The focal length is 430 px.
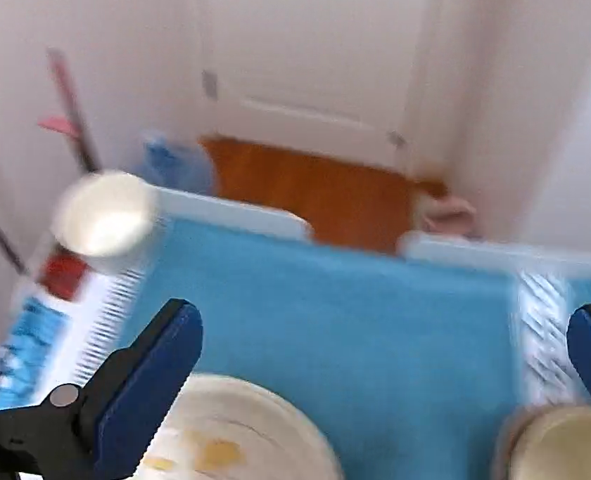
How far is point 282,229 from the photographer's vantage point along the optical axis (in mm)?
493

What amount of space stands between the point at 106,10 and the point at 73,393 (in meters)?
1.07

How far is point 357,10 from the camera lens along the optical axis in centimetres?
113.2

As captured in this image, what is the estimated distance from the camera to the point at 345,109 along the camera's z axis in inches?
54.86

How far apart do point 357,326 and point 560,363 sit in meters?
0.22

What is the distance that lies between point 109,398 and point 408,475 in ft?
1.08

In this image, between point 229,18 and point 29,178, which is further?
point 229,18

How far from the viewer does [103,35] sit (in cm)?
90.4

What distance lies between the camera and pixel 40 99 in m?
0.79

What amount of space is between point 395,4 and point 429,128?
0.44 meters

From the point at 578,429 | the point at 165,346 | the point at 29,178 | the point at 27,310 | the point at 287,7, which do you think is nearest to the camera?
the point at 165,346

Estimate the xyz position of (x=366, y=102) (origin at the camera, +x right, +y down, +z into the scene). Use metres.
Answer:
(0.224, -0.446, 1.348)

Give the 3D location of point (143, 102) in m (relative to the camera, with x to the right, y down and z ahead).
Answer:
(-0.457, -0.383, 1.162)

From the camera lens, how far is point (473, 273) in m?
0.46

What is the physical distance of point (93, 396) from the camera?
3.10 inches

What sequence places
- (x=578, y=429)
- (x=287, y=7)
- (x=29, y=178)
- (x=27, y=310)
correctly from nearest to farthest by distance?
(x=578, y=429)
(x=27, y=310)
(x=29, y=178)
(x=287, y=7)

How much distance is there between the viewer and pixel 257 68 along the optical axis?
1389mm

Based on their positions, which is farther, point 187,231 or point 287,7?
point 287,7

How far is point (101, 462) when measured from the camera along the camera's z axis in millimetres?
67

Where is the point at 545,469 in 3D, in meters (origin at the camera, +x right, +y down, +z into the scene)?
(0.201, 0.206, 0.290)

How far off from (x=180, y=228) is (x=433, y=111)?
40.94 inches

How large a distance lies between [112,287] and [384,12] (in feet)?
3.46
